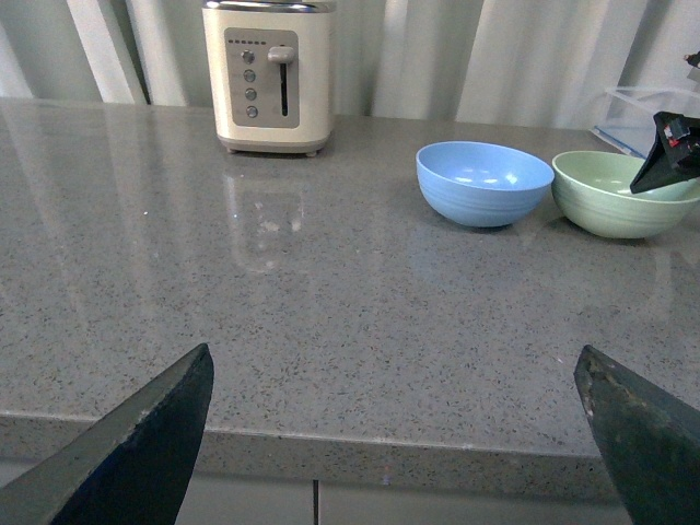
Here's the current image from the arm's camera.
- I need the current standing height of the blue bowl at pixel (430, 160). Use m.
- 0.056 metres
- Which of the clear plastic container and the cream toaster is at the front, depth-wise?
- the cream toaster
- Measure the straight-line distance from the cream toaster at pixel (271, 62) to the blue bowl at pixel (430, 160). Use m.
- 0.217 metres
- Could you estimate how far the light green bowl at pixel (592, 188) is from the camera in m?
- 0.383 metres
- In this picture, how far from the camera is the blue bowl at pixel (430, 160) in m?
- 0.461 metres
